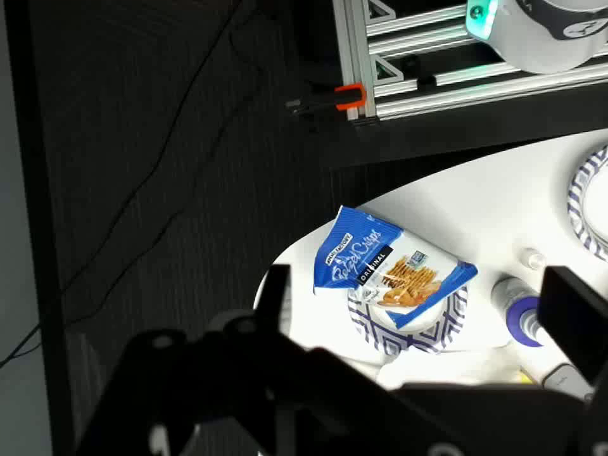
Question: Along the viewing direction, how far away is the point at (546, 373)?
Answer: 571 millimetres.

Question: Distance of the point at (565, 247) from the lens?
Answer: 559 millimetres.

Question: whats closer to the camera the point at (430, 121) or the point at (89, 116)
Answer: The point at (430, 121).

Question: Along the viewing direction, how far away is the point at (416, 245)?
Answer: 527 millimetres.

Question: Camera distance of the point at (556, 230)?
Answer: 562 millimetres.

